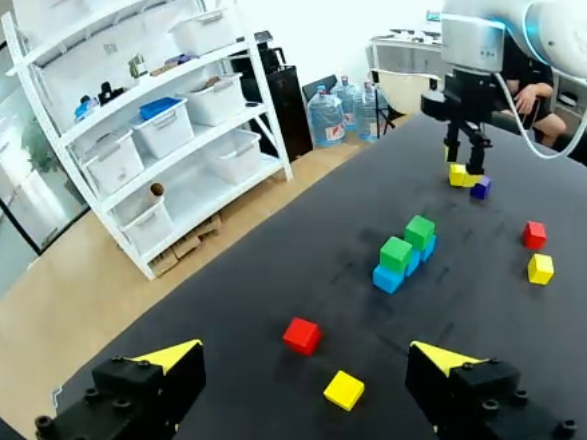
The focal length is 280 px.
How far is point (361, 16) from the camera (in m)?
2.007
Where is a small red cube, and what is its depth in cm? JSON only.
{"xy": [301, 336], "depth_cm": 30.4}
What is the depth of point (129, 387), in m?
0.061
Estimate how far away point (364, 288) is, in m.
0.366
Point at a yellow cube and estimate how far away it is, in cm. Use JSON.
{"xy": [342, 391], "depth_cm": 25.1}
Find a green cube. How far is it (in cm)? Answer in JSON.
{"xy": [396, 250], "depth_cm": 32.4}
